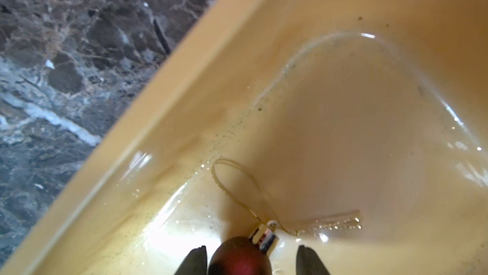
Prompt: What planar nudge makes the fingers point straight at the dark red ball at <240, 266>? (in centimetres) Leave out the unit. Use signs: + is right and down.
Response: (-0.4, +0.1)

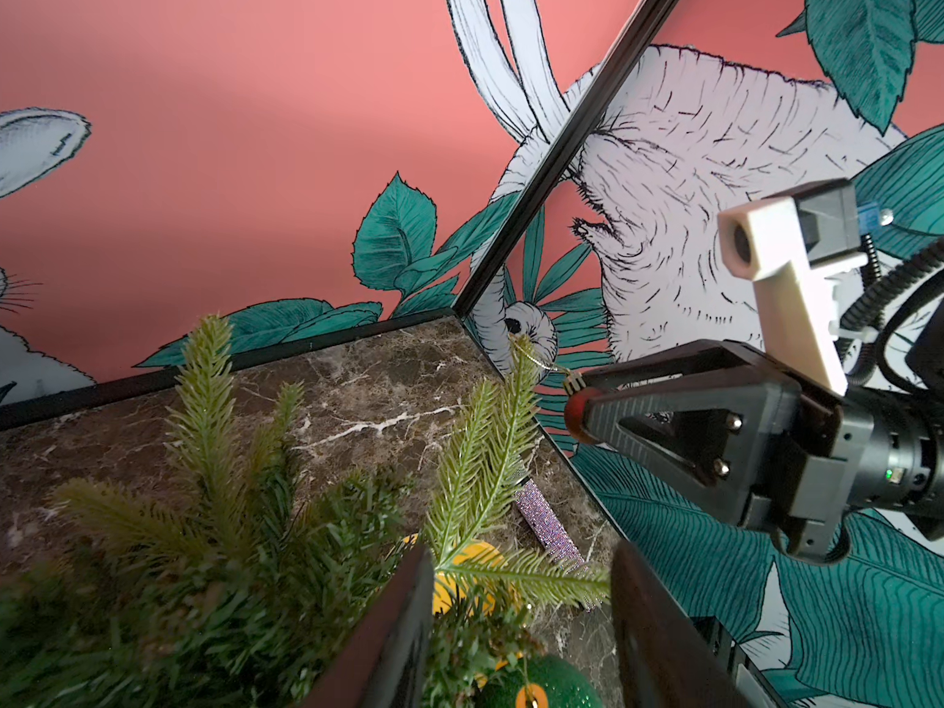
Prompt: What planar nudge makes the fingers point straight at the glittery green ball at <556, 686>? (in centimetres) Leave out the unit. Count right and down as positive.
Response: (+1.4, +9.6)

